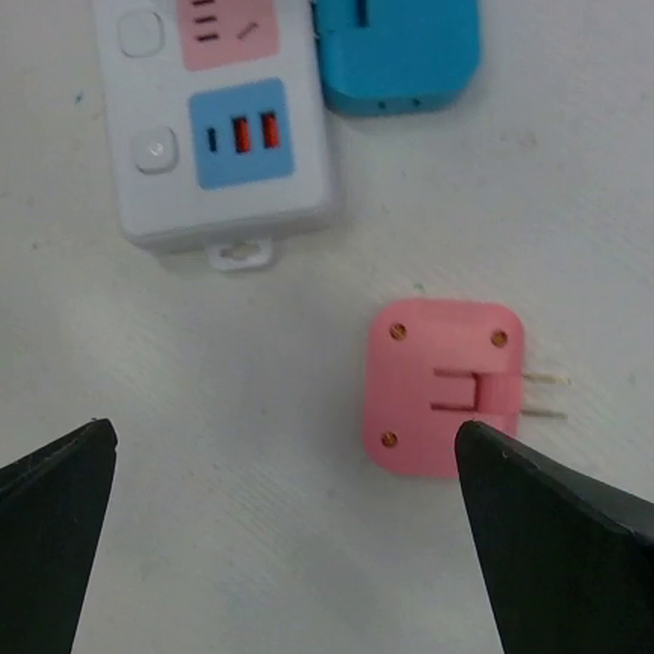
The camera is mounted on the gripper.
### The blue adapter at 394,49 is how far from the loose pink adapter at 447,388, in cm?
12.1 cm.

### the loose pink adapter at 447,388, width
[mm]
57 mm.

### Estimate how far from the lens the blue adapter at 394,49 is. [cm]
20.6 cm.

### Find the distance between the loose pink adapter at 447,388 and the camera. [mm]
213 mm.

